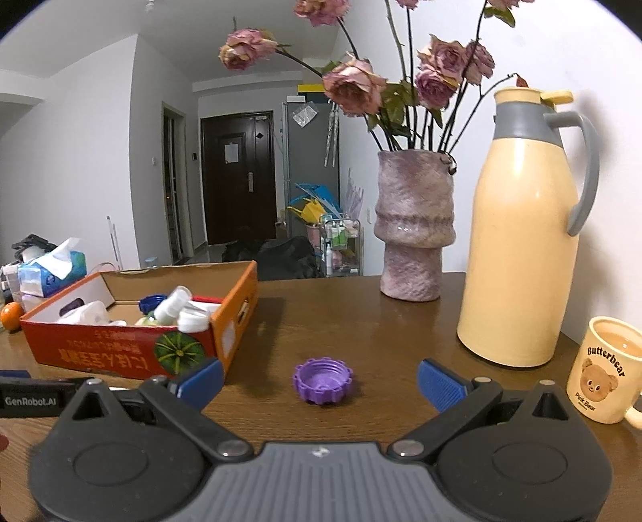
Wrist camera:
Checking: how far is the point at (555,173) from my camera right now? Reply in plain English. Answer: 0.21 m.
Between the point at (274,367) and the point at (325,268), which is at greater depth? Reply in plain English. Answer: The point at (325,268) is the farther one.
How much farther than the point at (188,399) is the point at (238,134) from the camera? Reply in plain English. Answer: About 3.97 m further away.
